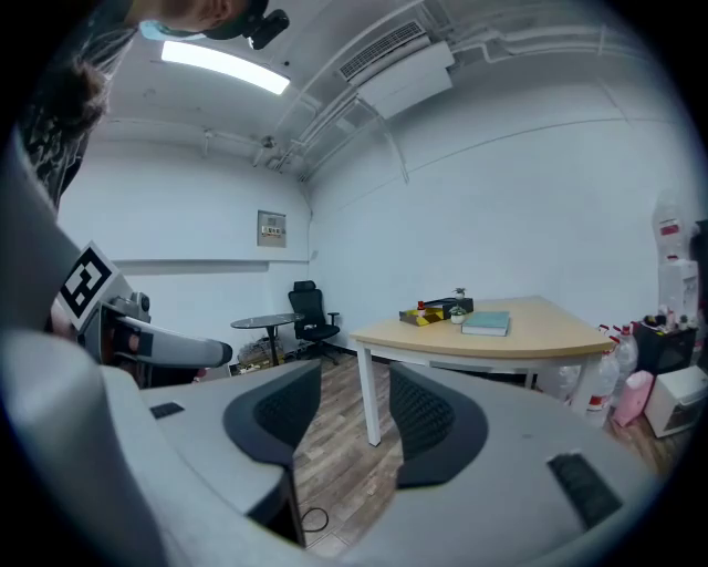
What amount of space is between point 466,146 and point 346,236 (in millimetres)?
1761

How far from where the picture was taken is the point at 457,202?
1311 mm

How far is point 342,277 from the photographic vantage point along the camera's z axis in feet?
7.793

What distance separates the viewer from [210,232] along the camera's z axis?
1.748 meters

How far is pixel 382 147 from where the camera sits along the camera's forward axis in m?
1.799

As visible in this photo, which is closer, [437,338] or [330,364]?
[437,338]

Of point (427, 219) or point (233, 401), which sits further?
point (427, 219)

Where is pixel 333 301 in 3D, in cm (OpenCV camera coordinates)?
(-32.2, 35.4, 252.4)

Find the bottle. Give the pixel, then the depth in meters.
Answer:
(420, 309), 0.889 meters

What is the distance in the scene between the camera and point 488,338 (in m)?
0.481

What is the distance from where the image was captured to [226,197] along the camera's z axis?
6.165 feet

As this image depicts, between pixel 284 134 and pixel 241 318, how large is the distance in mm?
2708

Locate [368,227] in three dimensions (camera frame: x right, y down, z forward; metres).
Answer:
(0.180, -0.638, 2.021)

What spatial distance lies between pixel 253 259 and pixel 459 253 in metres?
2.498

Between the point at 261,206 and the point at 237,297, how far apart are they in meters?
1.406

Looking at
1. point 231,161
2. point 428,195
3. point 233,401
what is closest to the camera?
point 233,401

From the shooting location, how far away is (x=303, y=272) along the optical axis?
2.714m

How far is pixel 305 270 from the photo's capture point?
274.3 cm
